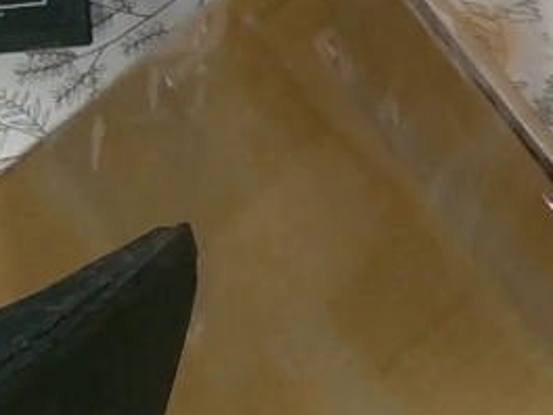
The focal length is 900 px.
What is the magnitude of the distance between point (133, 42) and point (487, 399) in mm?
219

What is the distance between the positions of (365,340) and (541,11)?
0.582 feet

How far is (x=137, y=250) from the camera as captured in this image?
0.136m

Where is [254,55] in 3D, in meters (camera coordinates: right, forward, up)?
(-0.004, 0.166, 0.028)

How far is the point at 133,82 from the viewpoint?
17.2 cm

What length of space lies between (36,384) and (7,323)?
0.039 feet

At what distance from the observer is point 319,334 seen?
17.3 centimetres

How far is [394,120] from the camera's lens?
162mm

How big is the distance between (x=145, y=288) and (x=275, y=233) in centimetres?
4.4

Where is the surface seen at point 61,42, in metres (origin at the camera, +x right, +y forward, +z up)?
(-0.074, 0.327, 0.058)

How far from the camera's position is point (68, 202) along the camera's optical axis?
0.177 metres

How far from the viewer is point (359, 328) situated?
0.171 meters

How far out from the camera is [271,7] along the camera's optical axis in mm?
163

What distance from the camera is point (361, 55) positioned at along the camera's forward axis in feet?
0.528

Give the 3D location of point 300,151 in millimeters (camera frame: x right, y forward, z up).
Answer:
(5, 167, 10)

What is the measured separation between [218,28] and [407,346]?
0.069 meters

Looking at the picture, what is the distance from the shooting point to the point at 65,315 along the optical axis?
0.358 feet

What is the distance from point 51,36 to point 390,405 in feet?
0.683
